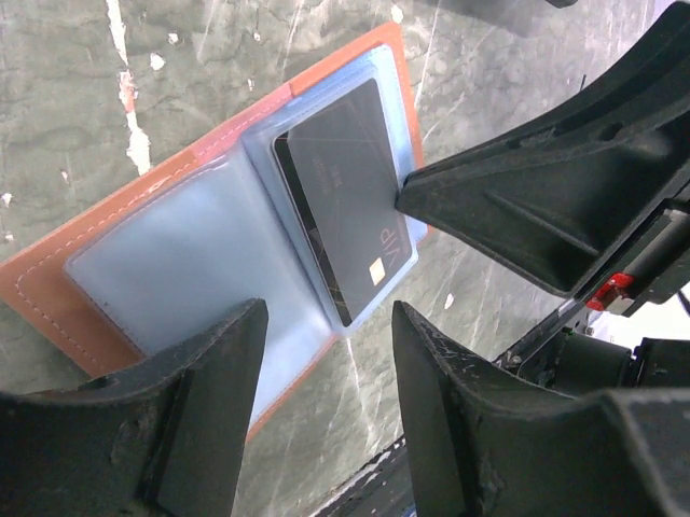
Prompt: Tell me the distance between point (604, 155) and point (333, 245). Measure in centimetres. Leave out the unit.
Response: 9.9

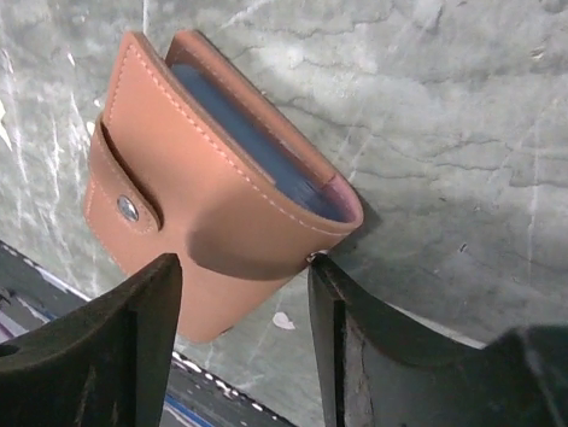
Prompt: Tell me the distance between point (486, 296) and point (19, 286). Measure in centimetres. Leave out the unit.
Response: 37.5

